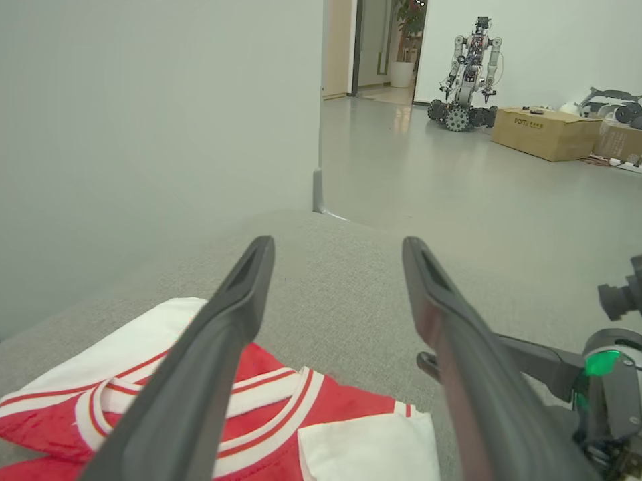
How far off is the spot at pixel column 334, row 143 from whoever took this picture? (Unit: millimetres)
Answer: 2862 mm
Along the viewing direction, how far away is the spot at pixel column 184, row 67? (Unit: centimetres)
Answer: 65.3 cm
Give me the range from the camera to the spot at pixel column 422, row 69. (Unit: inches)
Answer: 145.7 in
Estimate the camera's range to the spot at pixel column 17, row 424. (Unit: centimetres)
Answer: 20.2 cm
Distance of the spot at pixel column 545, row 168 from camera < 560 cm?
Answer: Yes
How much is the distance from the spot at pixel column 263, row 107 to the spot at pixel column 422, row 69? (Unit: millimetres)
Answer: 3551 mm
